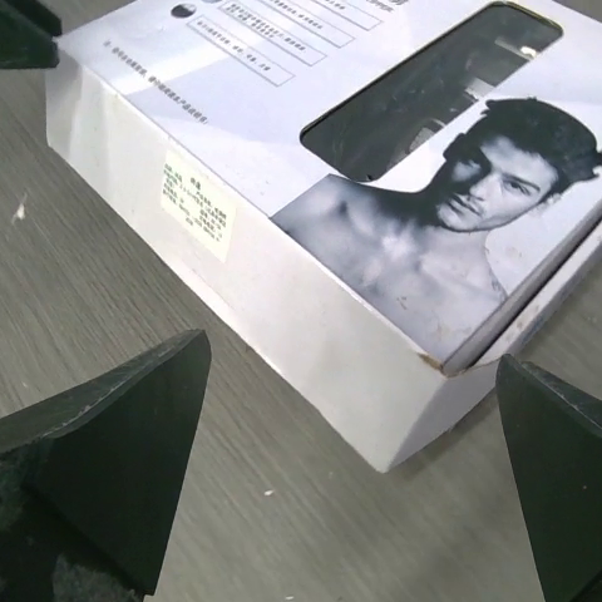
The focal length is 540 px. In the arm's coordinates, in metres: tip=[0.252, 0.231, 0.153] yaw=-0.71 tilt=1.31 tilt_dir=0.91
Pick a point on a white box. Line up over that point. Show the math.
White box: pixel (193, 84)
Going straight down, the gripper lands at: (373, 410)
Offset right in the picture ~ -0.081 m
Offset up in the picture ~ 0.154 m
Picture right, in the arm's axes = (cos(yaw), sin(yaw)) = (cos(-0.71), sin(-0.71)) = (0.758, -0.652)
Picture up, in the arm's axes = (-sin(yaw), cos(yaw)) = (0.652, 0.758)
Move = offset right * picture right + offset up * picture up = -0.081 * (0.758, -0.652) + 0.154 * (0.652, 0.758) = (0.039, 0.170) m
New position = tip + move = (0.252, 0.231) + (0.039, 0.170) = (0.291, 0.401) m
Distance to move = sqrt(0.039**2 + 0.170**2) = 0.174 m
Already lined up (within 0.02 m)? 0.174 >= 0.02, so no
